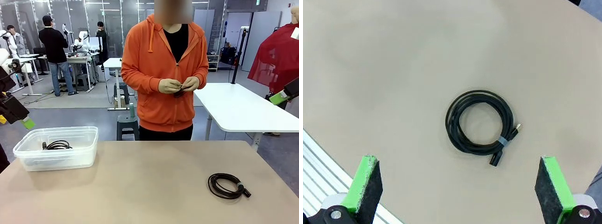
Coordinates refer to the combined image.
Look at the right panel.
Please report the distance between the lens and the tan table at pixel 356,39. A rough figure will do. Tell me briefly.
The distance from the camera to the tan table at pixel 356,39 is 24 in.
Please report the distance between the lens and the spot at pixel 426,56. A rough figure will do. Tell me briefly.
The distance from the camera to the spot at pixel 426,56 is 23 in.
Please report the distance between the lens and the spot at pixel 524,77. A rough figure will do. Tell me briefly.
The distance from the camera to the spot at pixel 524,77 is 22 in.
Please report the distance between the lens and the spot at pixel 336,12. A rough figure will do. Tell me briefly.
The distance from the camera to the spot at pixel 336,12 is 25 in.
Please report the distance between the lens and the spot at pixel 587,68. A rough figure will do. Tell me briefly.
The distance from the camera to the spot at pixel 587,68 is 22 in.
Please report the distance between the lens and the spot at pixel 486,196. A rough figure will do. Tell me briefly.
The distance from the camera to the spot at pixel 486,196 is 20 in.
